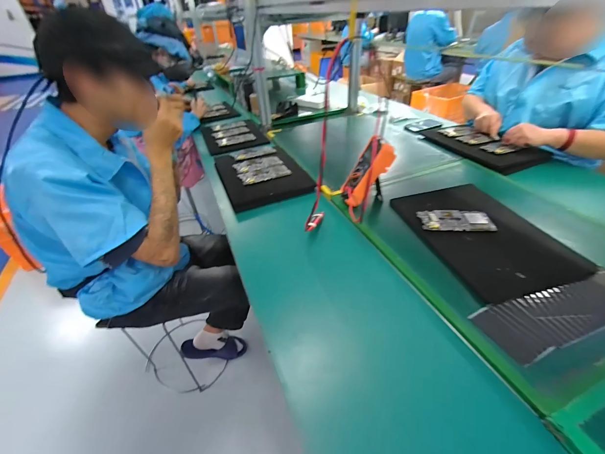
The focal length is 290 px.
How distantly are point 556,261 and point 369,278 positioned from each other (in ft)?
1.164

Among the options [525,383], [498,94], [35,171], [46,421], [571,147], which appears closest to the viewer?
[525,383]

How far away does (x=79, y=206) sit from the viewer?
0.558 metres

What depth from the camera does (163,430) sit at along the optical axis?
1287mm

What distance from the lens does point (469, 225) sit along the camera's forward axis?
2.120ft

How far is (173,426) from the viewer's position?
1307mm

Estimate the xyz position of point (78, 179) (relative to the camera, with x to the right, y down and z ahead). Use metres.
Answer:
(-0.423, -0.089, 0.543)

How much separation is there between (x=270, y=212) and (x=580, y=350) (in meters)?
0.652

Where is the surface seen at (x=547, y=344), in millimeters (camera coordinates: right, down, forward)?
(374, 180, 439)

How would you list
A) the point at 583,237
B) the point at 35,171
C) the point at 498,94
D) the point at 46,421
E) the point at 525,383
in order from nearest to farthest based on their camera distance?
the point at 525,383
the point at 35,171
the point at 583,237
the point at 498,94
the point at 46,421

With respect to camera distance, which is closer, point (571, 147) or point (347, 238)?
point (347, 238)

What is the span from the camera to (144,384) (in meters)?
1.312

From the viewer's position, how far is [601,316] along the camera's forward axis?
461mm

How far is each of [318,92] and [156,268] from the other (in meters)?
1.336

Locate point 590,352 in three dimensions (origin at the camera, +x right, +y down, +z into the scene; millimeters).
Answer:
(424, 186, 423)

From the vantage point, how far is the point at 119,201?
1.995ft

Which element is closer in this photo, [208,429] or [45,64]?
[45,64]

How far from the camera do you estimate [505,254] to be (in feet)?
1.889

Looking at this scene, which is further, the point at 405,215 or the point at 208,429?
the point at 208,429

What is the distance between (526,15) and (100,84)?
1182mm

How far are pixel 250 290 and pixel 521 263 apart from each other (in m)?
0.533

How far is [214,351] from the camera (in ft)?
3.815

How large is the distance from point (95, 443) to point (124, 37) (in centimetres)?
149.3
